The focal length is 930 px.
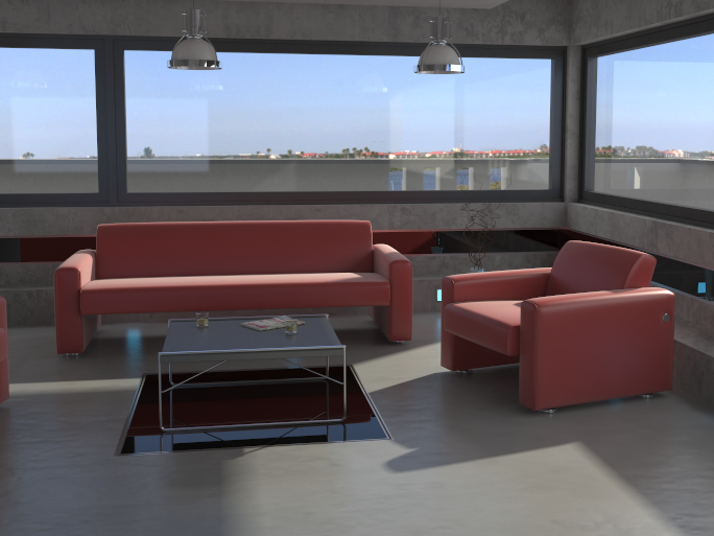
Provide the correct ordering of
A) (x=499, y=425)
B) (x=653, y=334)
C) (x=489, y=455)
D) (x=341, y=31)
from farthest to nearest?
(x=341, y=31) → (x=653, y=334) → (x=499, y=425) → (x=489, y=455)

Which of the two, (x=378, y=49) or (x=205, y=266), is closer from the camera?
(x=205, y=266)

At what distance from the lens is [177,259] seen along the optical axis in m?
7.53

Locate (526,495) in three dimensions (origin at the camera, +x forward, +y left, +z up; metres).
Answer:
(4.17, -0.76, -1.02)

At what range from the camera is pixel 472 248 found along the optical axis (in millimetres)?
8773

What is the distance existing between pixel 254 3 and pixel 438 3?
6.08 ft

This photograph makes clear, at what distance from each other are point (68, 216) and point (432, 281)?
3.27 m

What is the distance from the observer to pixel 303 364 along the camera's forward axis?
659 centimetres

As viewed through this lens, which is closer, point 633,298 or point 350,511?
point 350,511

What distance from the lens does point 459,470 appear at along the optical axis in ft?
14.7

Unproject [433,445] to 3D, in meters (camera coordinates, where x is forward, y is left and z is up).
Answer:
(4.86, -0.40, -0.93)

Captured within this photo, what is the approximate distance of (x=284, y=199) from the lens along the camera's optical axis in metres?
8.55

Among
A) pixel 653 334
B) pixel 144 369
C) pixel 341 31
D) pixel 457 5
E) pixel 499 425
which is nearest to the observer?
pixel 499 425

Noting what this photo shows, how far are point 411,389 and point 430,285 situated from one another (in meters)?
2.61

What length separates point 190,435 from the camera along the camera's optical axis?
200 inches

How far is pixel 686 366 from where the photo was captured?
5.78 meters

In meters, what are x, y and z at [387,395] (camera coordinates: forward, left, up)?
(5.79, -0.19, -0.79)

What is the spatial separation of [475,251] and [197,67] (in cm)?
328

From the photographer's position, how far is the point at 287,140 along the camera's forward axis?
854 cm

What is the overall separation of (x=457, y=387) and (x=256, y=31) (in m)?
3.96

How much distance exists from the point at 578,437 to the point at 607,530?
1.18 metres

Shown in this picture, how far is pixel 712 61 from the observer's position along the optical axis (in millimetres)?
6411

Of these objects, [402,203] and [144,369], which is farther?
[402,203]
